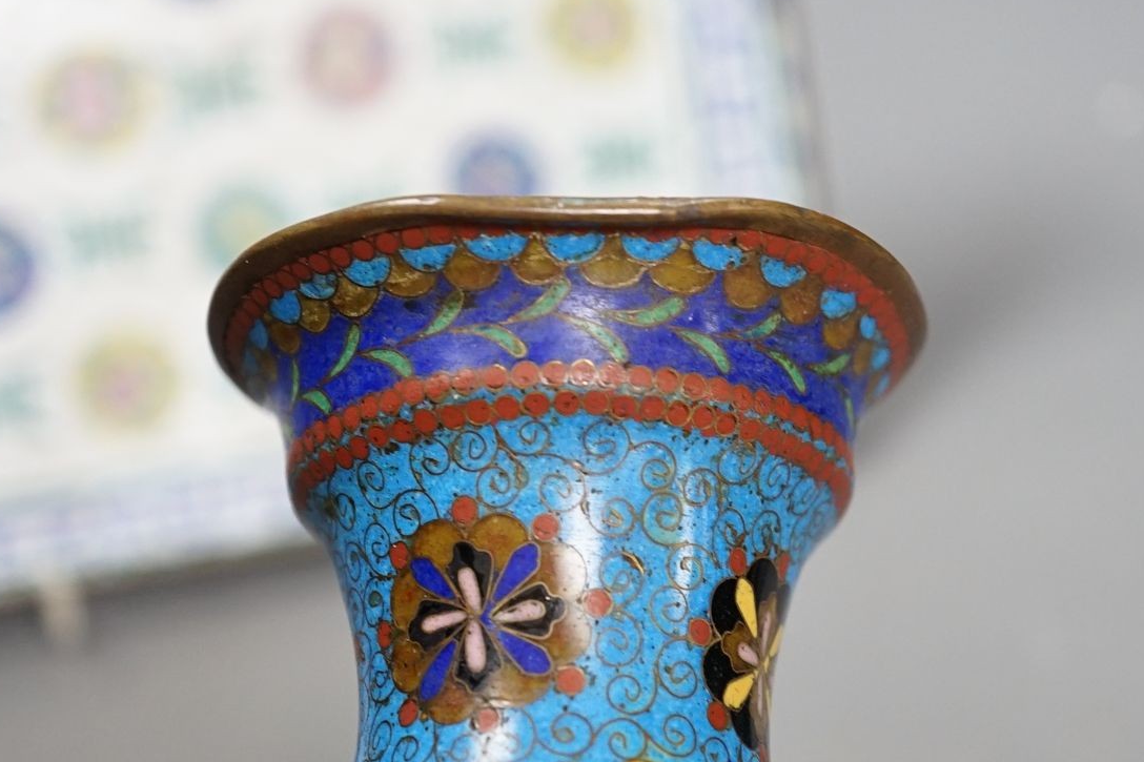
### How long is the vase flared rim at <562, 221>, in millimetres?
Roughly 79 mm.

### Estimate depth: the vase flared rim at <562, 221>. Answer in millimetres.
Estimated at 359 mm.

